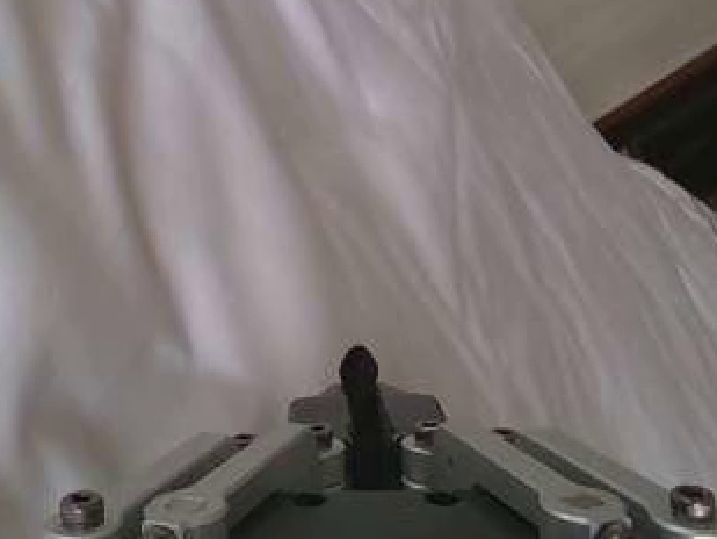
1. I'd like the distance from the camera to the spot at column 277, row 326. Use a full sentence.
Looking through the camera, the spot at column 277, row 326 is about 248 millimetres away.
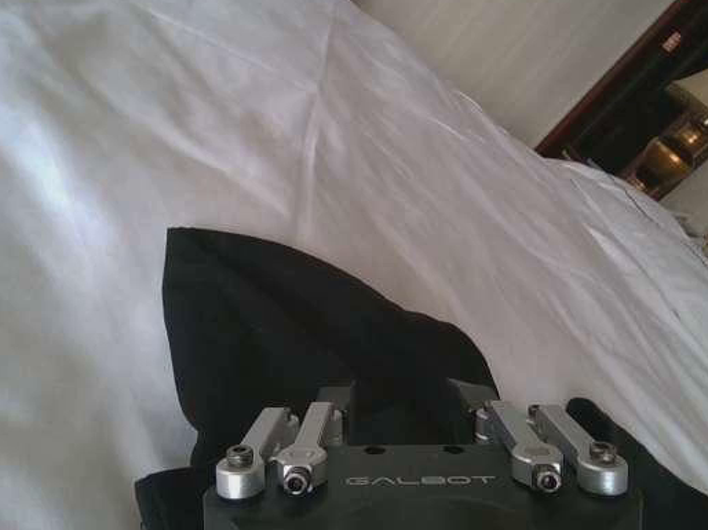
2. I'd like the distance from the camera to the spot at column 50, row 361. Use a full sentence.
Looking through the camera, the spot at column 50, row 361 is about 203 millimetres away.
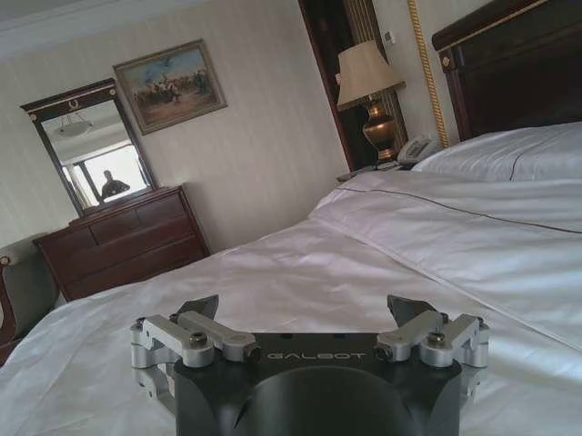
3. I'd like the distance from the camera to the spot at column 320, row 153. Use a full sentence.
Looking through the camera, the spot at column 320, row 153 is about 3499 millimetres away.
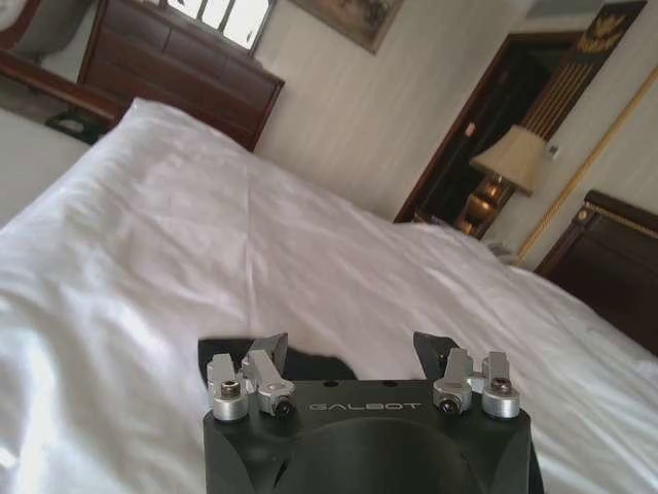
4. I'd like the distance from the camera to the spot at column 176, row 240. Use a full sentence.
Looking through the camera, the spot at column 176, row 240 is about 653 millimetres away.
